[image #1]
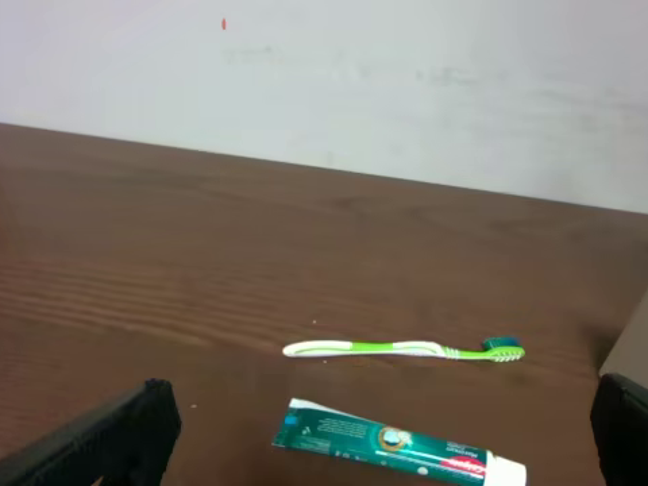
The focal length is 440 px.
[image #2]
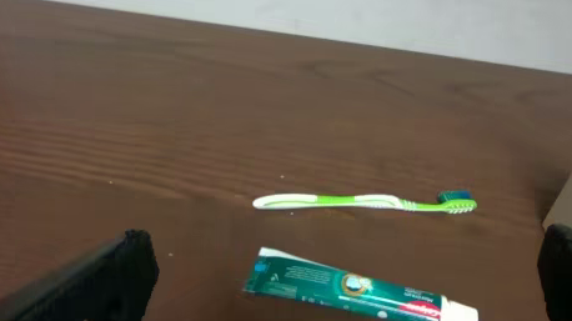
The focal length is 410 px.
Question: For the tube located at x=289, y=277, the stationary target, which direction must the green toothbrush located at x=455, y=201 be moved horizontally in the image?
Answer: left

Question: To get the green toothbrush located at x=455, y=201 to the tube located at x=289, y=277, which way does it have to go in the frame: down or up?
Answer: down

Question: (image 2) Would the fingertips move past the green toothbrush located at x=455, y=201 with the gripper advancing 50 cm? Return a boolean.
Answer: true

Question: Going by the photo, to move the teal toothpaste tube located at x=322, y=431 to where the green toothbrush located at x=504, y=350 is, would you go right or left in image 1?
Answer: right

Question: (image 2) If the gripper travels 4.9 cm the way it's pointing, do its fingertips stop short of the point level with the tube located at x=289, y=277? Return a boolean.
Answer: true

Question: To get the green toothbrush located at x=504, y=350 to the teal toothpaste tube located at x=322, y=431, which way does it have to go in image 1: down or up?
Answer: down

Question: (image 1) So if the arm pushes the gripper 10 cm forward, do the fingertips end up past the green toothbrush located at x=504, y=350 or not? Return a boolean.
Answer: false

